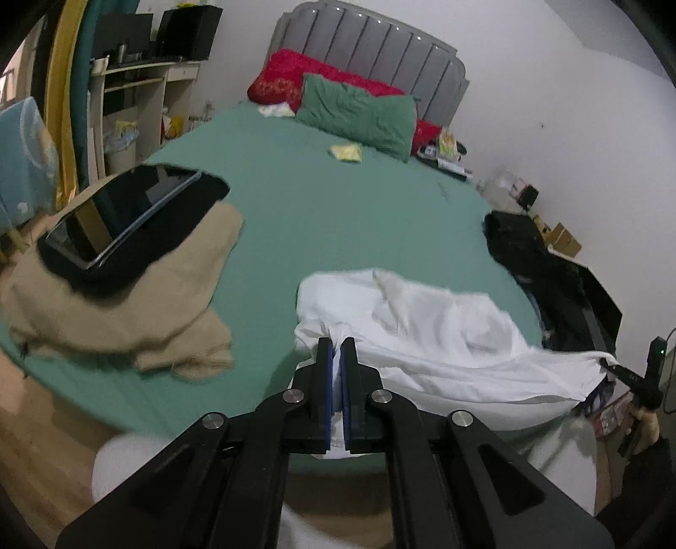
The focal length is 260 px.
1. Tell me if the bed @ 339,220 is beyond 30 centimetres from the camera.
Yes.
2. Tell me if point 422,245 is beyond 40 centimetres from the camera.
Yes.
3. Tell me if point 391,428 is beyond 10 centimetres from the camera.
No.
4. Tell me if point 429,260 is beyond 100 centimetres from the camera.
No.
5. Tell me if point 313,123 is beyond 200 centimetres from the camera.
No.
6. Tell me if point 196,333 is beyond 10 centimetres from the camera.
Yes.
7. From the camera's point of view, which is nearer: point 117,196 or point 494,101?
Point 117,196.
